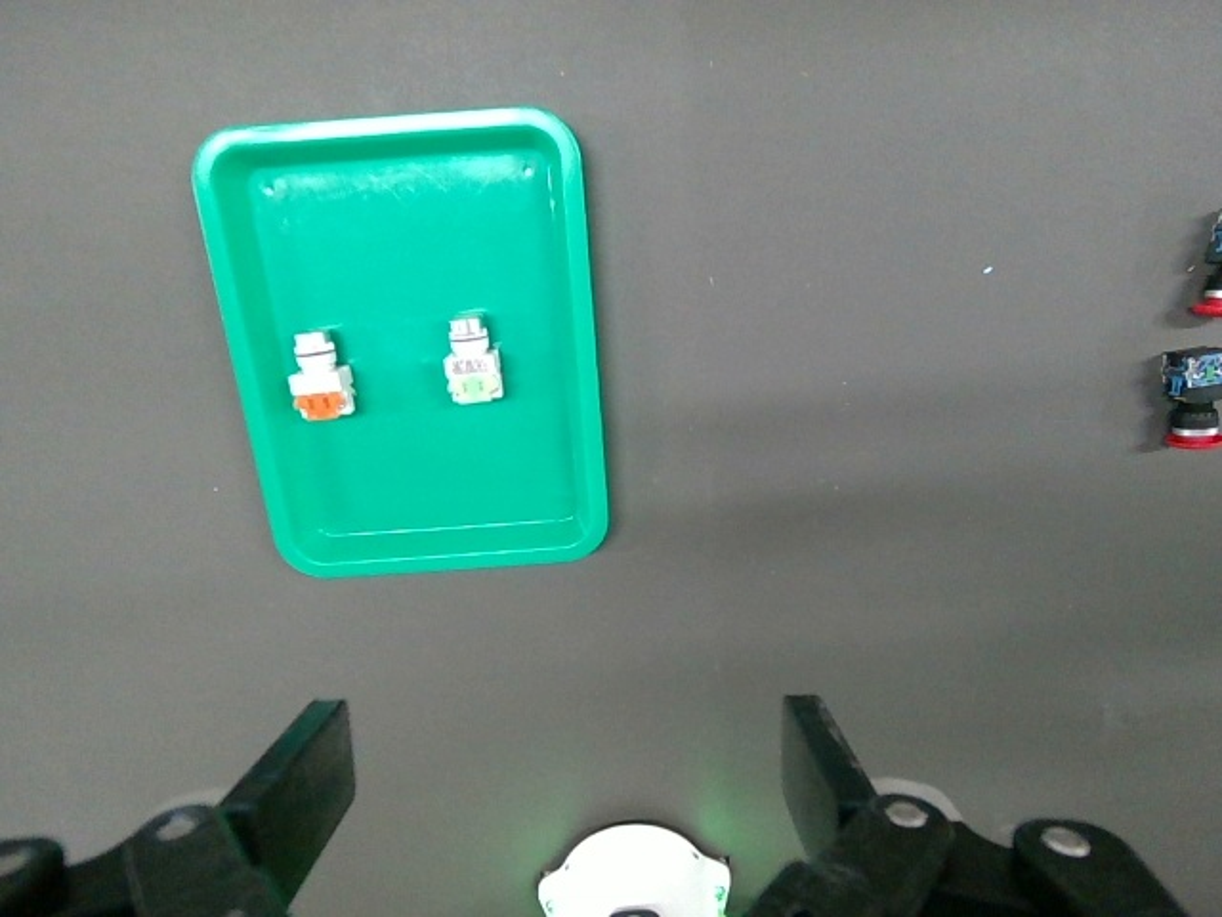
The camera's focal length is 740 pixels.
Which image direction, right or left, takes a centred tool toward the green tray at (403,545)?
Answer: left
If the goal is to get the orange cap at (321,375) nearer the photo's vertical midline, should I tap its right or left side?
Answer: left
